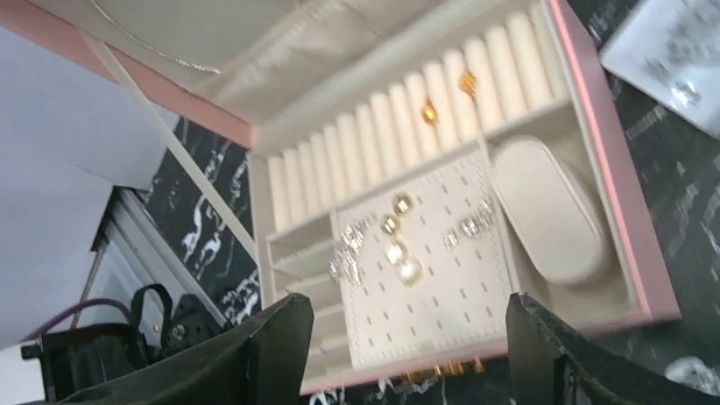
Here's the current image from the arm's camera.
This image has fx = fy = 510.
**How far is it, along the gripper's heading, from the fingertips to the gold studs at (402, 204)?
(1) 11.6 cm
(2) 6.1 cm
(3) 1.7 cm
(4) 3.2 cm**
(1)

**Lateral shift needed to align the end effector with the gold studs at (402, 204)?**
left: 0.7 cm

